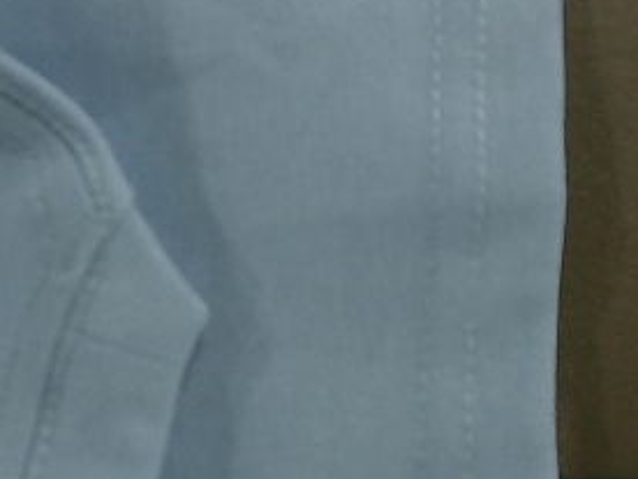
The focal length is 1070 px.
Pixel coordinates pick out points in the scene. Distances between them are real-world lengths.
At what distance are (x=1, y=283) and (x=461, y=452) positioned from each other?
6.8 centimetres

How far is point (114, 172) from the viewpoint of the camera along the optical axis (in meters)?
0.148

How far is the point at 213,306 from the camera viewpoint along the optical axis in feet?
0.499

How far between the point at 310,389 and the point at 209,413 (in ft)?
0.048

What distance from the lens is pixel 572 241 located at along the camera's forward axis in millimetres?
155

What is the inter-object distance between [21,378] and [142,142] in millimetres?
36

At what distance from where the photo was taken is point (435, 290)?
15.1 cm

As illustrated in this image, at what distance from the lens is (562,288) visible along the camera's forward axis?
0.155 m

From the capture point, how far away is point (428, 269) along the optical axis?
0.493 feet

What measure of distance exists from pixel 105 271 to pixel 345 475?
0.144ft

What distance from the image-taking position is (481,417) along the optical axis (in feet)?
0.497

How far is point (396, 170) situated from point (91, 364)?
0.050 m

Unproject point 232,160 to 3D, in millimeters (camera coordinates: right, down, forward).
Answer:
(-12, -11, 152)

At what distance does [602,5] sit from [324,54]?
0.137 feet

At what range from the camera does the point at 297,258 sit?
15.2 cm

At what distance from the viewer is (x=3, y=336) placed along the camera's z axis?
0.491 feet

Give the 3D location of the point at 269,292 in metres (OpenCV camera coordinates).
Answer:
(-0.007, 0.007, 0.152)

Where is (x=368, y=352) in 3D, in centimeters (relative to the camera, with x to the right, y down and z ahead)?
(0.7, 1.6, 15.2)
